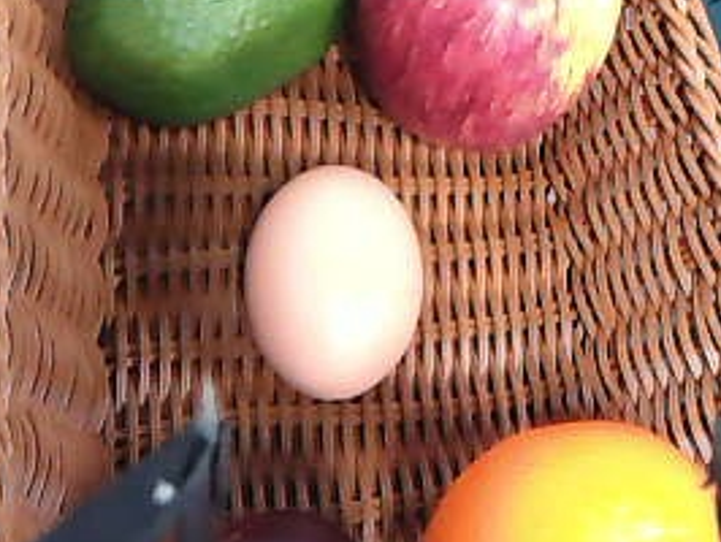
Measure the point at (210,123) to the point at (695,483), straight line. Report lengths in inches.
I'd say 6.4 inches.
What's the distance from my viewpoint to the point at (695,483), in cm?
It's 27.3 centimetres away.
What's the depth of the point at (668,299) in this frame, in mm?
Estimated at 327 millimetres.
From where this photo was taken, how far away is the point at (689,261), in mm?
I'd say 325 millimetres.
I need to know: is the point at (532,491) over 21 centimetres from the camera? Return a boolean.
true
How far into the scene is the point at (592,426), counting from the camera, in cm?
The point at (592,426) sits about 28.3 centimetres away.
